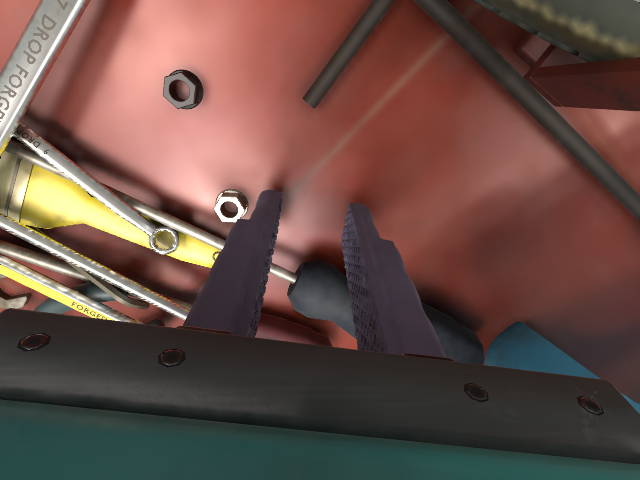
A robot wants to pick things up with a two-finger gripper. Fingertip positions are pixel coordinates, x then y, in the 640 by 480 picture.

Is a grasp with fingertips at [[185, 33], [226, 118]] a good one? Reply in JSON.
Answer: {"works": false, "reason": "slips"}

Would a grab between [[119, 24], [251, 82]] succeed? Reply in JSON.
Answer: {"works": false, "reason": "slips"}

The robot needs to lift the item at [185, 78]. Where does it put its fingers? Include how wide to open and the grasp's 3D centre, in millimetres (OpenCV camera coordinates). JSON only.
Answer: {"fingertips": [[172, 45], [197, 129]], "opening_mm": 39, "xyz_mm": [-66, -74, 187]}

